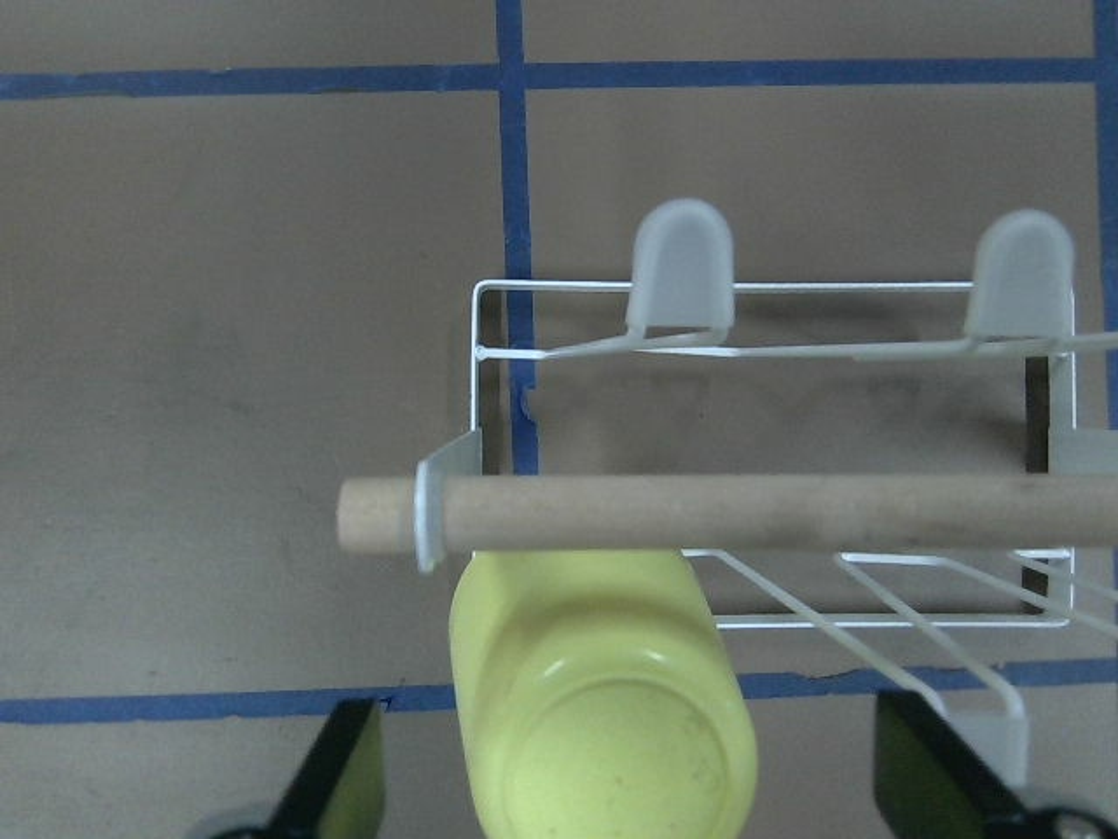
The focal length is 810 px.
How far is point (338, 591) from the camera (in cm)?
31.2
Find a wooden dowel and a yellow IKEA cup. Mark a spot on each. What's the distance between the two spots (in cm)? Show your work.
Wooden dowel: at (634, 511), depth ≈ 14.3 cm
Yellow IKEA cup: at (603, 717), depth ≈ 15.6 cm
Difference in the image plane ≈ 4.1 cm
Depth difference = 15.6 − 14.3 = 1.3 cm
Distance = √(difference in the image plane² + depth difference²) = √(4.1² + 1.3²) = 4.3 cm
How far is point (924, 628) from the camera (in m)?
0.32
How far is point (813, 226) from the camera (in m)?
0.31
